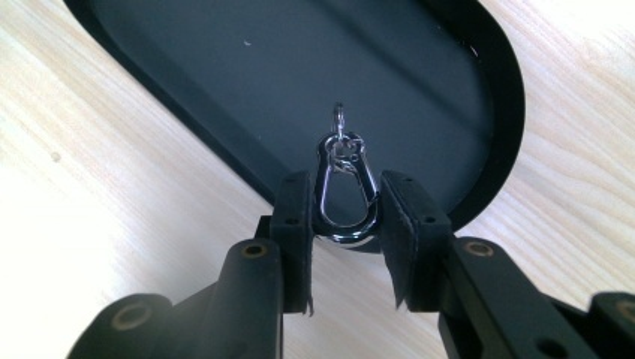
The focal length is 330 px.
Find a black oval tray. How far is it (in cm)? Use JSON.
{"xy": [250, 63], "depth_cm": 20.1}
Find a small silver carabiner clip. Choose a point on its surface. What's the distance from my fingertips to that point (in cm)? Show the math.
Where the fingertips would meet: pixel (342, 198), depth ≈ 11.2 cm
Small silver carabiner clip: pixel (340, 147), depth ≈ 12.3 cm
Ahead = object depth - fingertip depth = 12.3 - 11.2 = 1.1 cm
Right of the fingertips ≈ 0.0 cm
Down from the fingertips ≈ -1.9 cm
Distance = √(ahead² + right² + down²) = √(1.1² + 0.0² + (-1.9)²) = 2.2 cm
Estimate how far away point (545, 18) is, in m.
0.202
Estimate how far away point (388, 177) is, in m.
0.101
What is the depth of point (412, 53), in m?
0.201
